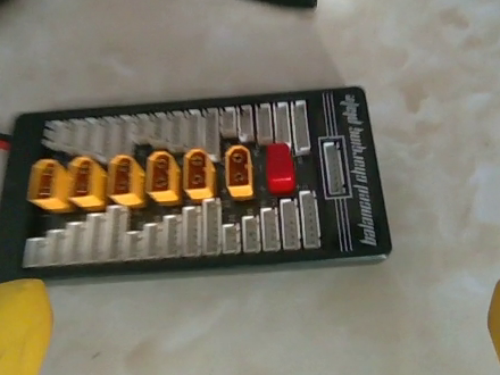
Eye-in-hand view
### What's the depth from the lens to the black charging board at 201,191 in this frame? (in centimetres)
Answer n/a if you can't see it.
roughly 15.7 centimeters

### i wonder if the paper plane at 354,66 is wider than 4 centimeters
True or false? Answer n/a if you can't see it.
n/a

